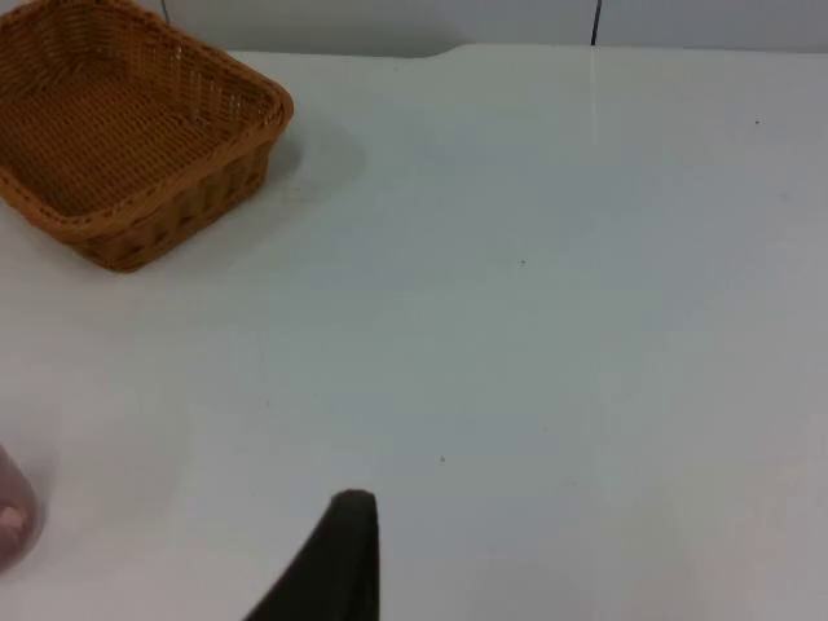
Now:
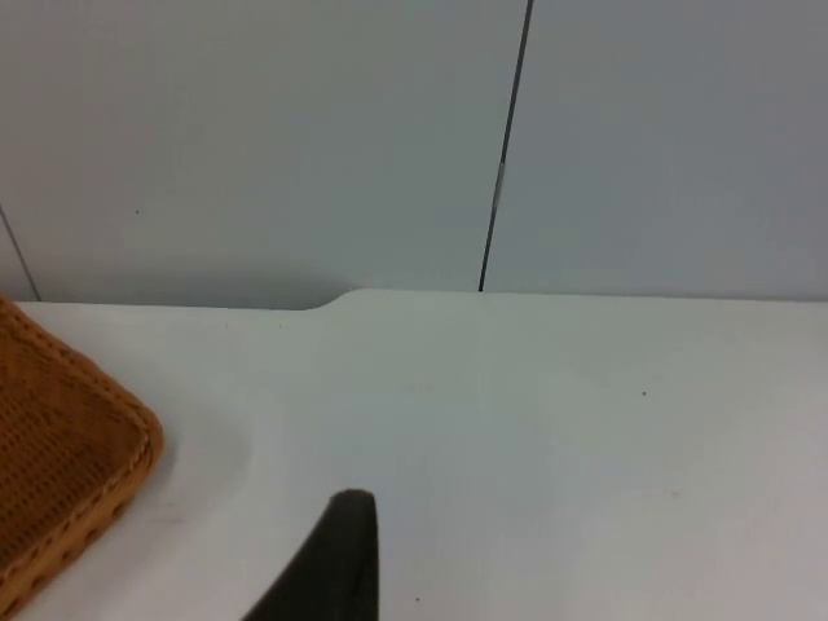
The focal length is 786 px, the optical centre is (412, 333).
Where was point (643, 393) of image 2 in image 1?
[756, 122]
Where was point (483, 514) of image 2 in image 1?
[588, 205]
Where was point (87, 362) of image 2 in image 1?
[226, 55]
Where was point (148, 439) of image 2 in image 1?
[280, 104]
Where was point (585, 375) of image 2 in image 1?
[697, 108]
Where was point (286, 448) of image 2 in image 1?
[401, 155]
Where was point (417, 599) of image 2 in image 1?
[522, 260]
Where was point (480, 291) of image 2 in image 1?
[592, 45]
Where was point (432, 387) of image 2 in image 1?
[542, 115]
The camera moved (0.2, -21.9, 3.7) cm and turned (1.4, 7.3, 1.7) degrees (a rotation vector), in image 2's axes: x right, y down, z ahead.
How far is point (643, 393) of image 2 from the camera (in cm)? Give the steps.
Same point in image 1: (756, 122)
Lens distortion: small
Without the rotation = (756, 122) rotated by (-1.4, -7.3, -1.7) degrees = (635, 143)
Disparity in y = 143 - 393 = -250 px
Pixels from centre = 143 - 333 = -190 px
Depth = (focal length * move down - pixels from centre * move ahead) / disparity = (786 * (-21.9) - (-190) * 3.7) / (-250) = (-17213.4 - (-703)) / (-250) = -16510.4 / (-250) = 66.0 cm
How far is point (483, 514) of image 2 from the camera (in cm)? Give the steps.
Same point in image 1: (588, 205)
Lens distortion: small
Without the rotation = (588, 205) rotated by (-1.4, -7.3, -1.7) degrees = (481, 223)
Disparity in y = 223 - 514 = -291 px
Pixels from centre = 223 - 333 = -110 px
Depth = (focal length * move down - pixels from centre * move ahead) / disparity = (786 * (-21.9) - (-110) * 3.7) / (-291) = (-17213.4 - (-407)) / (-291) = -16806.4 / (-291) = 57.8 cm
